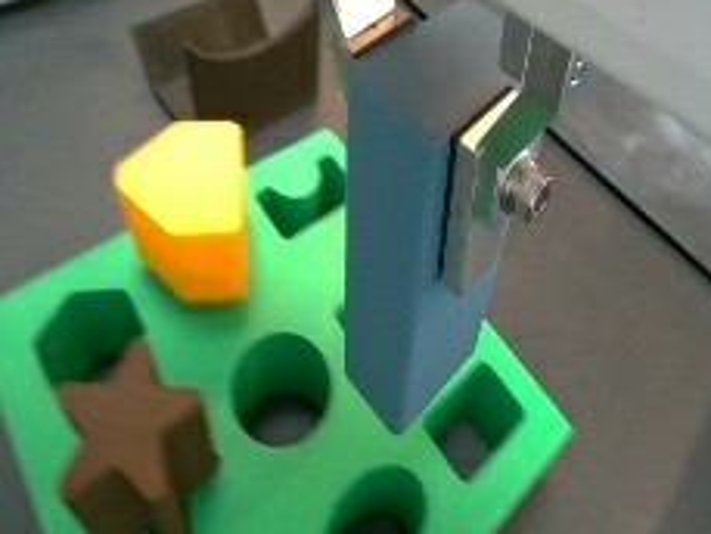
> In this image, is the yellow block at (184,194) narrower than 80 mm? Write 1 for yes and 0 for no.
1
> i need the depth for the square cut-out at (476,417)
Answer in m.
0.309
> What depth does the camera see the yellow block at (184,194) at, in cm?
23.9
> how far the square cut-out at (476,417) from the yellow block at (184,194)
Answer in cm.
19.6
